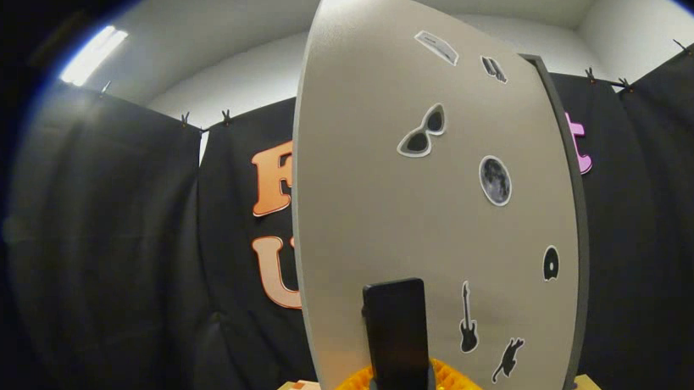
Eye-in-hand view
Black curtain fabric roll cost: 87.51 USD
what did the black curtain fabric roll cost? 87.51 USD
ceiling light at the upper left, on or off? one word On
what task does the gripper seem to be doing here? It seems to be handling or positioning itself at a pale panel covered in stickers, though the exact goal isn't clear.
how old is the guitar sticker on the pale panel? The photo doesn't show how old the guitar sticker is.
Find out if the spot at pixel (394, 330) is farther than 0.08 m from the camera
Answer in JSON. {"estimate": true}
